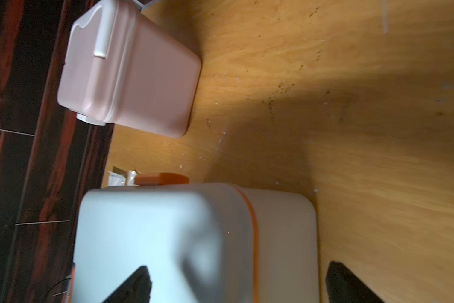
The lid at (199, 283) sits 3.0 centimeters from the gripper's fingertips.
